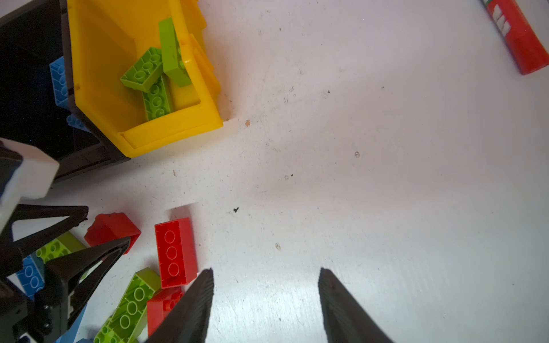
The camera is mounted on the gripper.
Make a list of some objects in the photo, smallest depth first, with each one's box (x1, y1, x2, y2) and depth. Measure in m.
- green toy brick: [94, 268, 161, 343], 0.219 m
- green toy brick: [159, 18, 192, 87], 0.220 m
- yellow plastic bin: [67, 0, 223, 157], 0.229 m
- green toy brick: [120, 47, 163, 92], 0.235 m
- green toy brick: [143, 75, 173, 120], 0.246 m
- blue toy brick: [66, 114, 91, 133], 0.250 m
- blue toy brick: [50, 56, 69, 110], 0.270 m

